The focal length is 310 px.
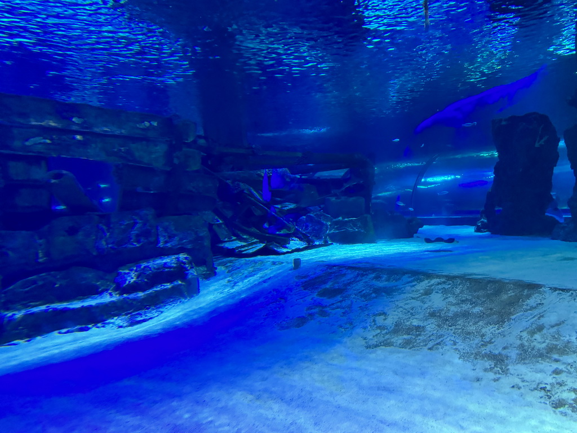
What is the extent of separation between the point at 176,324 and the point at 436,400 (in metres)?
3.99

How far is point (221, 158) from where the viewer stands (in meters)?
10.2

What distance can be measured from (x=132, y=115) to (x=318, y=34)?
18.8 ft

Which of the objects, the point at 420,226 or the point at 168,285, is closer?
the point at 168,285

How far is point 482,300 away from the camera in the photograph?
147 inches

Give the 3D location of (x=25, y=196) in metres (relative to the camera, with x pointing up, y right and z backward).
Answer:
(0.40, -5.27, -6.29)

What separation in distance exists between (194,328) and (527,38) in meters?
13.3

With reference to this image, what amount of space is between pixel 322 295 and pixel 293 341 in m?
1.22

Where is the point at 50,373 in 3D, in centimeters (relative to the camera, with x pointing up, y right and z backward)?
(-188, -285, -376)

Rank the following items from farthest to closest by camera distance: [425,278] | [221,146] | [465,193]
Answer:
1. [465,193]
2. [221,146]
3. [425,278]

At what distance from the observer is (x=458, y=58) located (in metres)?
11.5

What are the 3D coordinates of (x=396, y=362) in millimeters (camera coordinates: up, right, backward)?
(-1519, 1127, -3256)

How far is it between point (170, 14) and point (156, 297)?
696 cm

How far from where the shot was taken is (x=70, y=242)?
6328mm

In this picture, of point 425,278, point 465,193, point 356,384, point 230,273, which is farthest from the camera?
point 465,193

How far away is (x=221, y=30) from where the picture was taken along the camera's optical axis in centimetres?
879

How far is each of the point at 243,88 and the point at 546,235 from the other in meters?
12.3

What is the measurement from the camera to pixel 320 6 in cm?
783

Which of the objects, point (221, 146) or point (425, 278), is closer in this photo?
point (425, 278)

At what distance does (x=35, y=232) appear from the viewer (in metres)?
6.14

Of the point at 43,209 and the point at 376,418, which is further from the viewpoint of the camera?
the point at 43,209

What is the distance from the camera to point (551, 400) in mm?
2359

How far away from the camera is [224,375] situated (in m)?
3.34
